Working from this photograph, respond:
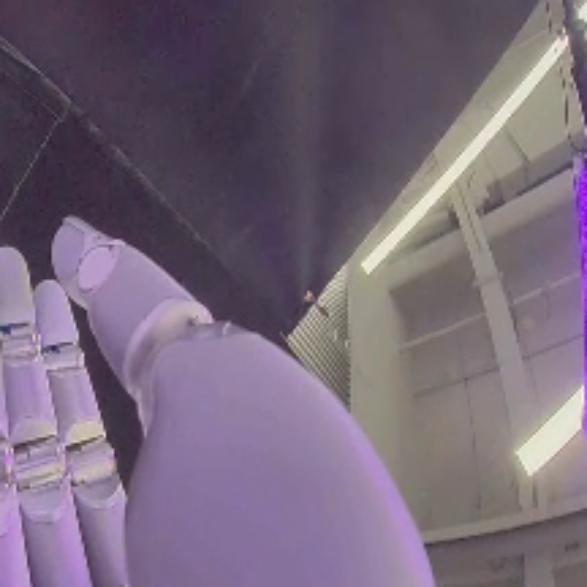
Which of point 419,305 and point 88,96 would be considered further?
point 419,305

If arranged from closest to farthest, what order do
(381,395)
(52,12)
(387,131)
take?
1. (52,12)
2. (387,131)
3. (381,395)

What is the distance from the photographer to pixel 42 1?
57.7 cm

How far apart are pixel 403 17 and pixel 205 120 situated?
0.559 m

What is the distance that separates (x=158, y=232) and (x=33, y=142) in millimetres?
345

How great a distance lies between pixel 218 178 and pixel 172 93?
21.3 centimetres

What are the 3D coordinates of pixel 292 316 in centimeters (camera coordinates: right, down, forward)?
(-0.5, 6.3, 127.3)

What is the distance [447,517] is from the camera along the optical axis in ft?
7.712

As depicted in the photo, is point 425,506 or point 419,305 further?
point 419,305

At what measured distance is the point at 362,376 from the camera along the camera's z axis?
2268 mm

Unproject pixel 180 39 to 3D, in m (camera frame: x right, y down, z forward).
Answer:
(-0.214, -0.465, 0.743)

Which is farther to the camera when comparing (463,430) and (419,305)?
(419,305)

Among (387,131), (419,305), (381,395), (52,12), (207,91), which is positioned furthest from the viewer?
(419,305)

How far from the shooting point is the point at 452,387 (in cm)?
282.4

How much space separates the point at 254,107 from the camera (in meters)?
0.883

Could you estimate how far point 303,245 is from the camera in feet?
3.758

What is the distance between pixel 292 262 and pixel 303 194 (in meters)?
0.184

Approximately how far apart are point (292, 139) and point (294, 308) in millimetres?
469

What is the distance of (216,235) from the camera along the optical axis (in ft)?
3.326

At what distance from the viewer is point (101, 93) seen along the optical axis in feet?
2.393

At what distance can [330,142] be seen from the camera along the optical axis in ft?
3.294

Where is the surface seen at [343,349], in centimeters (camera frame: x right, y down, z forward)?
(28.9, 24.5, 212.3)

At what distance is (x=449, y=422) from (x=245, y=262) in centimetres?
225.3
